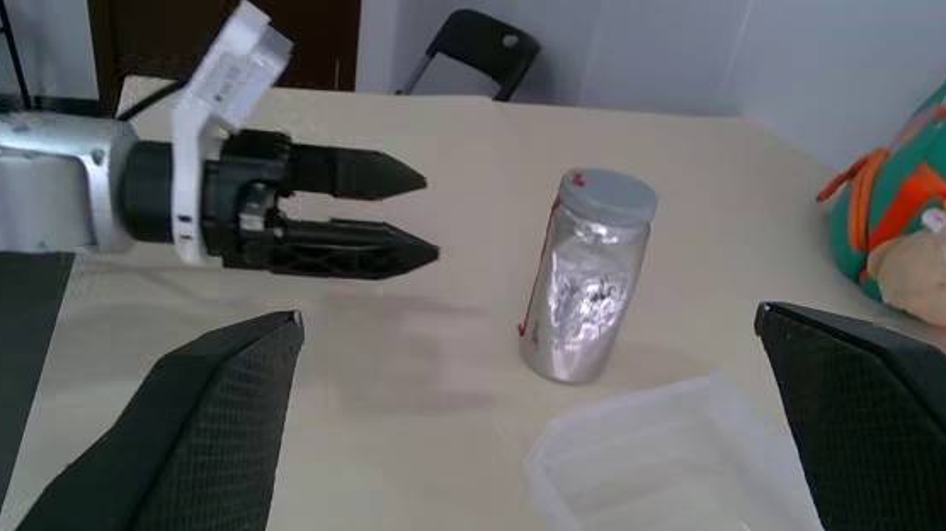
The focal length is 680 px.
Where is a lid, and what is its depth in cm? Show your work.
Position in the image: (606, 196)
Endpoints: (560, 183), (655, 210)
Size in the image = sqrt((655 - 560)^2 + (210 - 183)^2) = 99 px
Physical size: about 4.8 cm
Depth = focal length * physical size / size in the image = 680 * 4.8 / 99 = 33.0 cm
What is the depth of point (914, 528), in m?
0.067
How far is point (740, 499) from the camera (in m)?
0.312
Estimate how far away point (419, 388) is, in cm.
33.5
